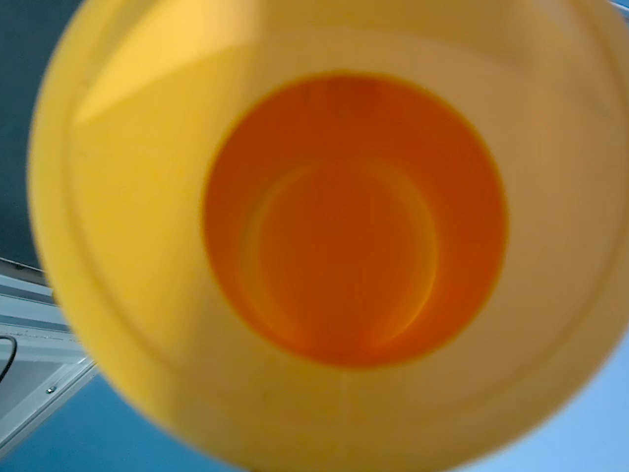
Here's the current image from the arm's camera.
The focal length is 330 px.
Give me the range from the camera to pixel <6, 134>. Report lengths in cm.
23.3

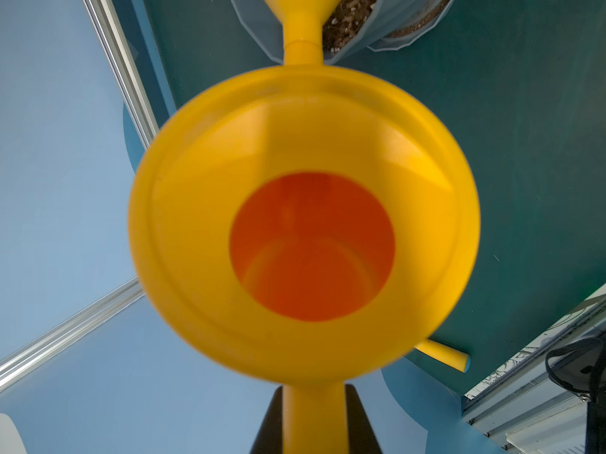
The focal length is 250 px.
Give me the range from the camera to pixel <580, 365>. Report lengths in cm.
25.1

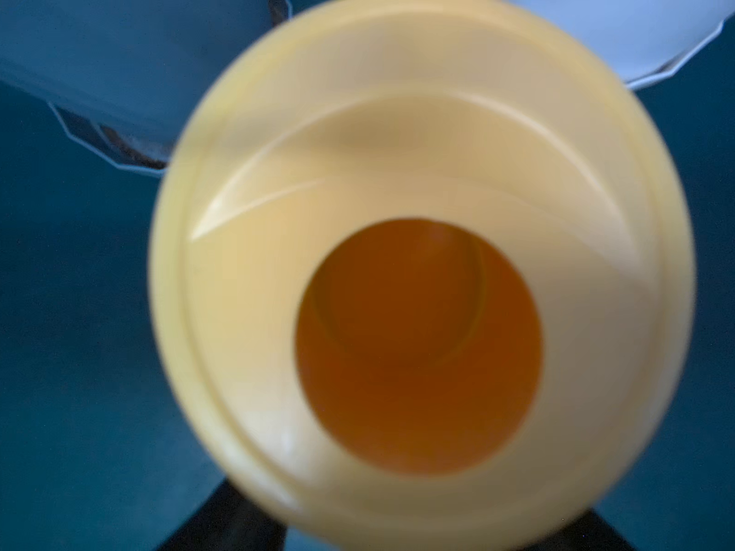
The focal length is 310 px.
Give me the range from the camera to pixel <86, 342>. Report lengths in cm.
18.3

